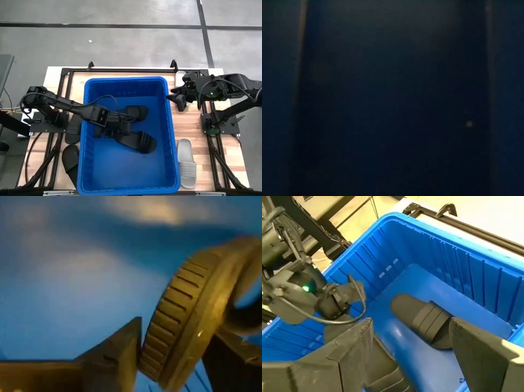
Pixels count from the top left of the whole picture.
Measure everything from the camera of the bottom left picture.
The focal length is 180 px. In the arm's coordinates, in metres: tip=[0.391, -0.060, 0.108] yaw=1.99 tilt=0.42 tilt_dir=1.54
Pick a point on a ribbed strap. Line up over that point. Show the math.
Ribbed strap: at (191, 321)
Spot straight below the gripper: (128, 264)
Offset right in the image ≈ -0.006 m, ignoring height (the point only appears right of the landing spot because of the viewpoint)
Offset up in the image ≈ 0.025 m, ignoring height (the point only appears below the landing spot because of the viewpoint)
Image right, in the arm's axes = (cos(yaw), sin(yaw)) = (cos(1.99), sin(1.99)) = (-0.407, 0.913)
Image up, in the arm's axes = (-sin(yaw), cos(yaw)) = (-0.913, -0.407)
Move = offset right × image right + offset up × image up = -0.006 × (-0.407, 0.913) + 0.025 × (-0.913, -0.407) = (-0.020, -0.016) m
Target = tip + move = (0.391, -0.060) + (-0.020, -0.016) = (0.371, -0.076) m
Distance to move = √((-0.020)² + (-0.016)²) = 0.026 m
Lined up already (within 0.02 m)? 0.026 ≥ 0.02, so no
